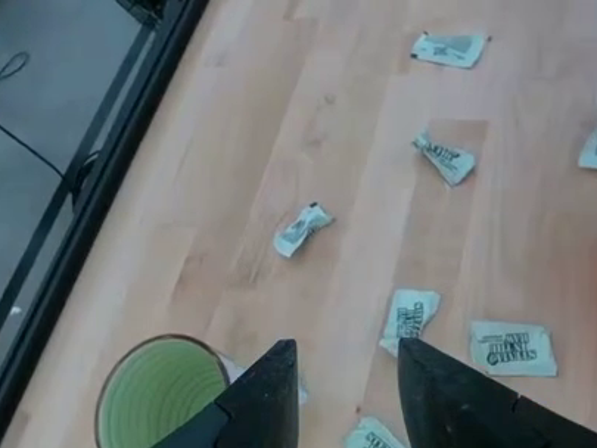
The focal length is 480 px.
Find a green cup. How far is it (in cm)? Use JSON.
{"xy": [156, 389], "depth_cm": 27.4}
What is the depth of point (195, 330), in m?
0.405
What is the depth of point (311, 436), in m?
0.342
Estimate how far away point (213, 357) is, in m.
0.273
